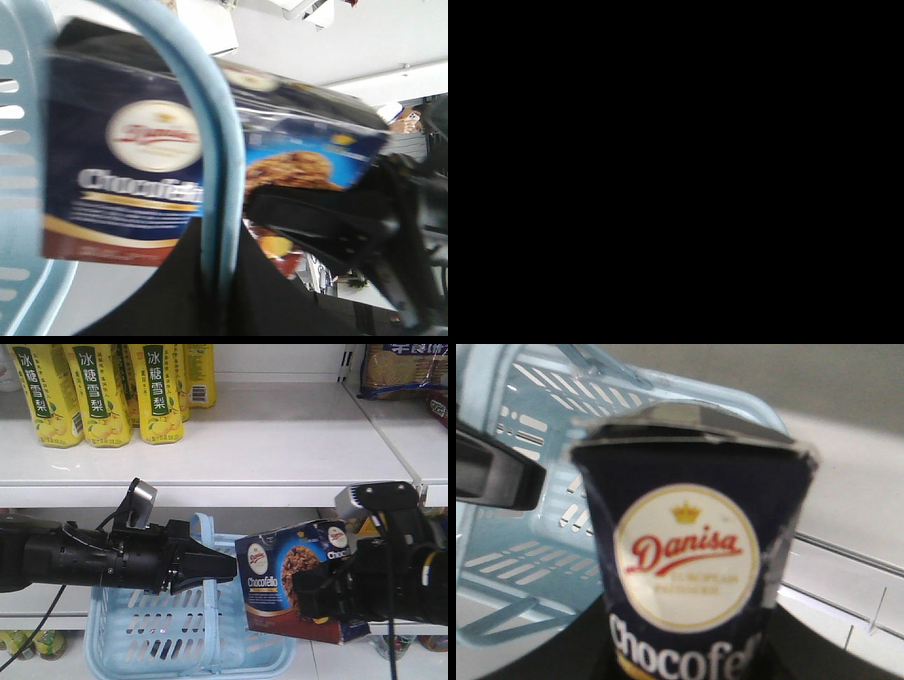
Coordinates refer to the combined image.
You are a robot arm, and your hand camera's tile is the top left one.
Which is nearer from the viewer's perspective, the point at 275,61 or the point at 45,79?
the point at 45,79

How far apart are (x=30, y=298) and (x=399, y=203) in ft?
0.856

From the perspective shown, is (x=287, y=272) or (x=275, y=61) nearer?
(x=287, y=272)

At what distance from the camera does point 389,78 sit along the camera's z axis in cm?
124.6

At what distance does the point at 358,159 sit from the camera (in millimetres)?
197

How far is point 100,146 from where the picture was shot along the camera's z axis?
0.452 ft

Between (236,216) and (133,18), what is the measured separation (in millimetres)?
57

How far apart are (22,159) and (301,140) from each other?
0.740 ft

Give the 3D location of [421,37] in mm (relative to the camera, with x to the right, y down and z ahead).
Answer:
(697, -396, 1178)

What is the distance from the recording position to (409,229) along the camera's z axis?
0.211m

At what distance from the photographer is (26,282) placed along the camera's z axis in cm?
26.1

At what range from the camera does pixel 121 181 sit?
146 mm

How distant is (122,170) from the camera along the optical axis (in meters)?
0.144

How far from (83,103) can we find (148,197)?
0.049 metres

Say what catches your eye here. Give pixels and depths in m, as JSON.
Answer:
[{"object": "basket", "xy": [216, 176], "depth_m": 0.095}]

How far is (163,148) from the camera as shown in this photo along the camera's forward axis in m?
0.144

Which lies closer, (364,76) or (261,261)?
(261,261)

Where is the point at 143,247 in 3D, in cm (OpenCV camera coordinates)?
(-3.5, 4.5, 16.7)
